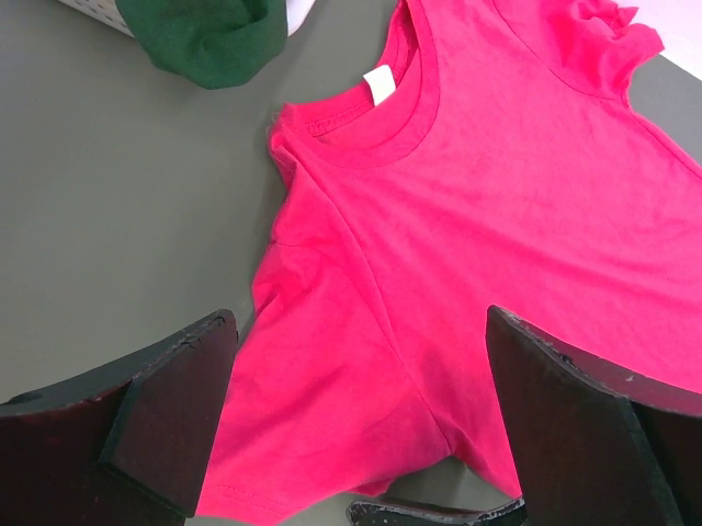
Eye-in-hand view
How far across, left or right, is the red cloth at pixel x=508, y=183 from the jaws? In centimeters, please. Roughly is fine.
Right by 14 cm
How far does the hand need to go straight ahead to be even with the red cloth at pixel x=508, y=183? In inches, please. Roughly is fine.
Approximately 9 in
